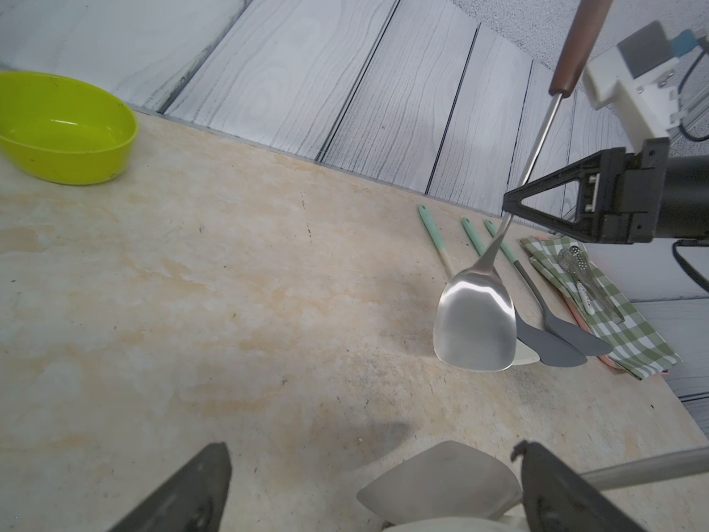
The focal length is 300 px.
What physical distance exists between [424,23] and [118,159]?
41.2cm

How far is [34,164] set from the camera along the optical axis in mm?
267

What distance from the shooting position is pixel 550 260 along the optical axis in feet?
1.98

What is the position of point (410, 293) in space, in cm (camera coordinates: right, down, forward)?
(7.7, 3.6, 40.3)

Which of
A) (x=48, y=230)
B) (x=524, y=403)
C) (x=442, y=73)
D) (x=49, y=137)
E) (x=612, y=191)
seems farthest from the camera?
(x=442, y=73)

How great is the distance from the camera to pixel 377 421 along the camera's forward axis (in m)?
0.28

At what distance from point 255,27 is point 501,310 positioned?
1.359 ft

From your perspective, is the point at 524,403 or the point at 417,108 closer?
the point at 524,403

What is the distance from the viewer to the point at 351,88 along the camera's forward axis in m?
0.46

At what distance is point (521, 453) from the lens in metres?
0.30

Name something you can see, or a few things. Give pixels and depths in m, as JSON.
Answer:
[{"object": "steel spatula", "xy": [473, 322], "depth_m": 0.272}]

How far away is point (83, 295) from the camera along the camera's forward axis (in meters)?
0.24

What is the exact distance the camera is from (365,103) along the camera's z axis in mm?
473

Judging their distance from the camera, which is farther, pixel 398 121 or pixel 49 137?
pixel 398 121

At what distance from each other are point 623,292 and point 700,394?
0.719ft

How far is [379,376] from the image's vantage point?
30.6cm

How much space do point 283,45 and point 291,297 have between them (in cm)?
30.8

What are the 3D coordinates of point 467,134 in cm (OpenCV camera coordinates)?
(20.7, -22.0, 54.8)
